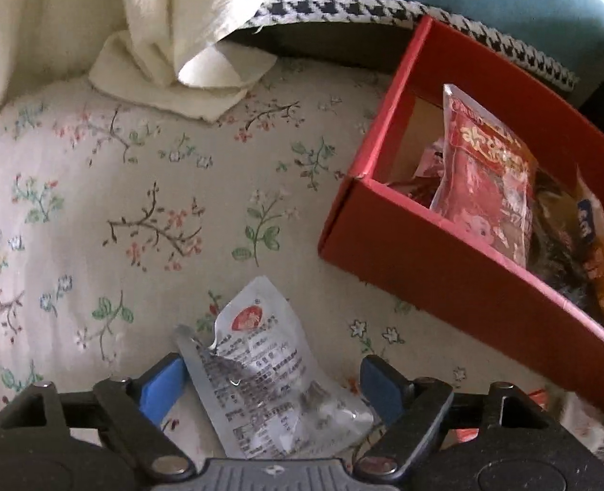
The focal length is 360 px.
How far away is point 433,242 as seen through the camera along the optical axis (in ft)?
0.408

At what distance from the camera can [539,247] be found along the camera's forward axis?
0.183 metres

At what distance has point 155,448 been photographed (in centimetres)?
5.9

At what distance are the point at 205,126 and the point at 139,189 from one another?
0.057 metres

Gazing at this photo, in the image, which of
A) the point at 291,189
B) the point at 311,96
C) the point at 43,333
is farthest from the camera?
the point at 311,96

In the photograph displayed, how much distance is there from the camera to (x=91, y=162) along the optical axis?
0.582 feet

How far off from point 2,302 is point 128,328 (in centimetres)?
7.8

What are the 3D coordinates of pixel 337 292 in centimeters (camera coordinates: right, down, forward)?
(1.7, 2.2, 17.0)

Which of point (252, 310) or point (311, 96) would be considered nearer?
point (252, 310)

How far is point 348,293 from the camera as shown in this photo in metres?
0.170

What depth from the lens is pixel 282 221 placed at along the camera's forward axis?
18.1 cm

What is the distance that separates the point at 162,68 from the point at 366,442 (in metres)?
0.235

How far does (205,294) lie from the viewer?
0.158m

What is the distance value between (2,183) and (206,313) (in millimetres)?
160

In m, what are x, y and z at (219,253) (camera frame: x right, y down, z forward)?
(-0.040, 0.003, 0.168)

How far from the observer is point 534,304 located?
0.121 m

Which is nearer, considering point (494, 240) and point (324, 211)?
point (494, 240)

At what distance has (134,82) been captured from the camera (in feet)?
0.668

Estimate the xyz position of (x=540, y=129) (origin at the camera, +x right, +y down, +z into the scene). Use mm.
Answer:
(182, -92, 215)

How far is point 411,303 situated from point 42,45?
0.302 meters

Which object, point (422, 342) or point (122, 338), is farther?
point (422, 342)

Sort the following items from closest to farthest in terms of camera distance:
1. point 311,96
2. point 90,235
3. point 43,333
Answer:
point 43,333 < point 90,235 < point 311,96

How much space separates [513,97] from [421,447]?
0.247 metres
